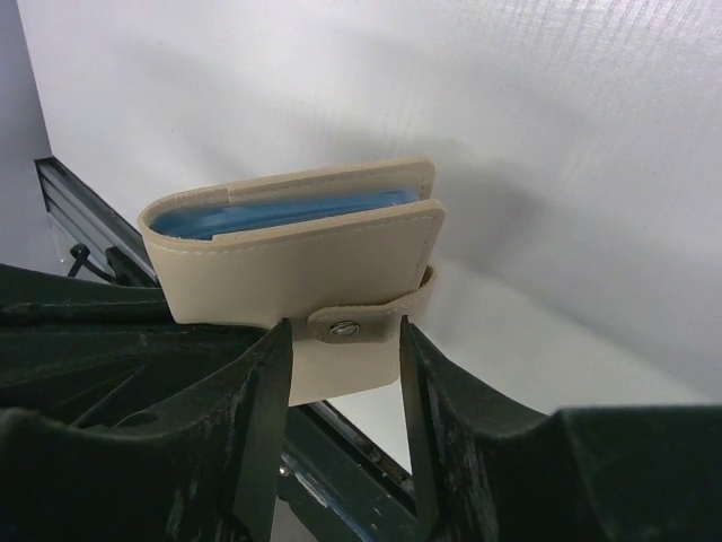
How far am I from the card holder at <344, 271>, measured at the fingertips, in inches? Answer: 1.3
